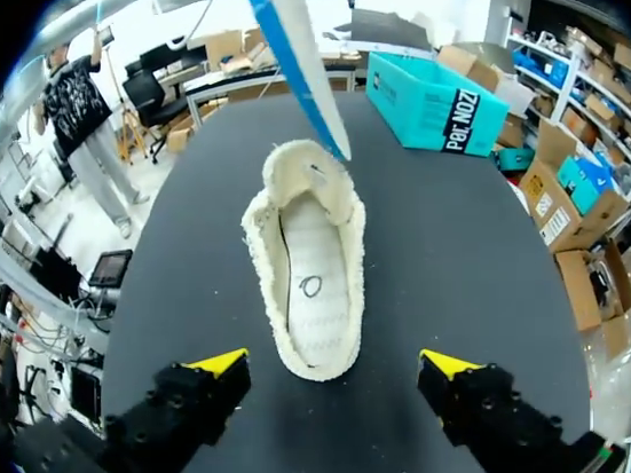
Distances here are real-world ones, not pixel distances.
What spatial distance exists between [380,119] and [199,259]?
486 millimetres

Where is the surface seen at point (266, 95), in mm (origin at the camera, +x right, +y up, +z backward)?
(-304, 850, -1244)

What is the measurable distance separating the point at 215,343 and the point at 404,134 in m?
0.453

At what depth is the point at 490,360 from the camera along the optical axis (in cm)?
18.3

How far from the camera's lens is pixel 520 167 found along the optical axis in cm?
107.8

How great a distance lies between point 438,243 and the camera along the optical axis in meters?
0.281

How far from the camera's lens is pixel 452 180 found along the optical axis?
36.5 cm

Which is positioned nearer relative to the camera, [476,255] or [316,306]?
[316,306]

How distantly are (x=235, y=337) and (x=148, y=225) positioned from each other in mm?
263

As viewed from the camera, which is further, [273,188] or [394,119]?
[394,119]

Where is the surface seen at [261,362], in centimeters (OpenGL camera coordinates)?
(-5.4, -12.0, -20.5)

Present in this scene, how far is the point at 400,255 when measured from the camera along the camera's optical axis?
27.2cm

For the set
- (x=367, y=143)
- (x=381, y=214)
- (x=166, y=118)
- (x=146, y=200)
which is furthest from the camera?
(x=166, y=118)

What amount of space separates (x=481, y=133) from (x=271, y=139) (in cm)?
43.3

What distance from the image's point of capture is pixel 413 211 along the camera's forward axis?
317mm

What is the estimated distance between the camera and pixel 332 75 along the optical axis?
1148 millimetres

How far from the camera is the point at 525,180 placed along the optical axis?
0.967 m
